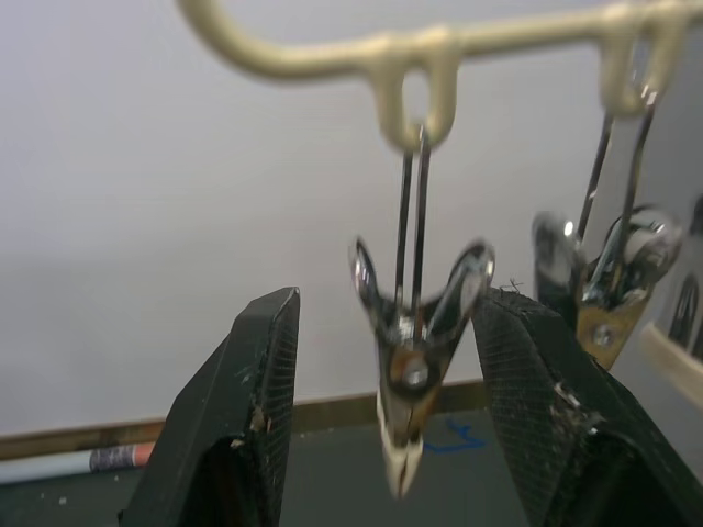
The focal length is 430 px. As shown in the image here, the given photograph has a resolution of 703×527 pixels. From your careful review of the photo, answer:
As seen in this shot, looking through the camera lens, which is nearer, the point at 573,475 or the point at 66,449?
the point at 573,475

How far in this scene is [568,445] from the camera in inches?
2.43

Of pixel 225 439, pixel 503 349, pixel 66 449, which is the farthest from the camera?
pixel 66 449

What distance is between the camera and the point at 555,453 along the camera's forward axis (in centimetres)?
6.4

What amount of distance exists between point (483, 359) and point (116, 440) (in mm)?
1085

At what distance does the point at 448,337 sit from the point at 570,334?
0.086 feet

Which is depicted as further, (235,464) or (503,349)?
(503,349)

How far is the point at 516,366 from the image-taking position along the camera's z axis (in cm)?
7.9

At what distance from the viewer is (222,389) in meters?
0.066

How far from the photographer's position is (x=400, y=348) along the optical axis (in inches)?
3.97

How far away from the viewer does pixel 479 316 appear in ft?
0.330

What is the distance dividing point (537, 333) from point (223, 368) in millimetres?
54

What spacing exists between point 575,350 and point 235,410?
0.055m

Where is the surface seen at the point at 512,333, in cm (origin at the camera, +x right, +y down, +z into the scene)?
(3.1, 1.4, 8.2)

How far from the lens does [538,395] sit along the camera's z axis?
2.75 inches

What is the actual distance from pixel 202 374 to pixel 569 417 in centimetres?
5.8

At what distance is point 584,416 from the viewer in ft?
0.200

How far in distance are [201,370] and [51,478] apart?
3.741 feet

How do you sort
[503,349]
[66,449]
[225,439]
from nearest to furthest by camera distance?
[225,439], [503,349], [66,449]

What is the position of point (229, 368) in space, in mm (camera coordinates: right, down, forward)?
(-20, 17, 70)

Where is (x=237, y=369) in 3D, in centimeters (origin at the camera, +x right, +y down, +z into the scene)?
(-1.8, 1.7, 6.9)

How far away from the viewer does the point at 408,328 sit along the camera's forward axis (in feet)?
0.334

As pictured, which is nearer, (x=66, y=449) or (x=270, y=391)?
(x=270, y=391)
